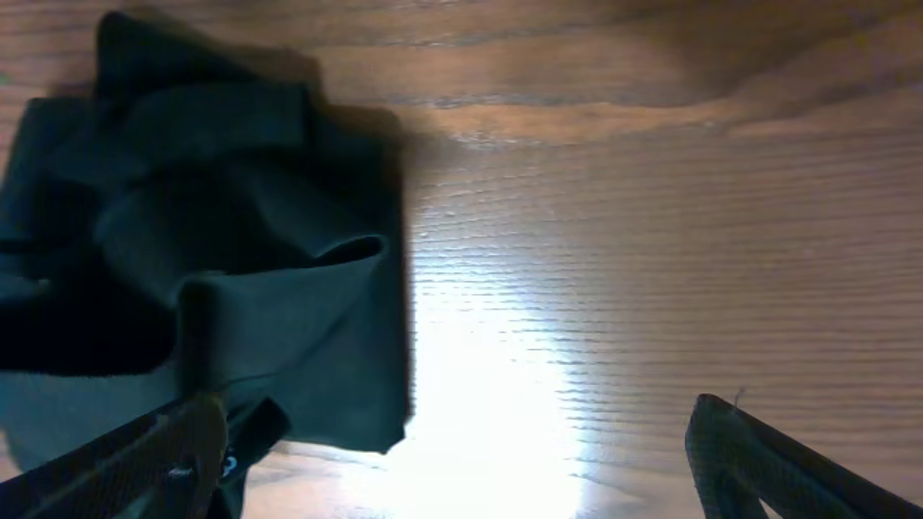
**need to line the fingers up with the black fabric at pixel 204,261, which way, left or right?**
left

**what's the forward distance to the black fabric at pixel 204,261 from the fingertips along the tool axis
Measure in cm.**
8.3

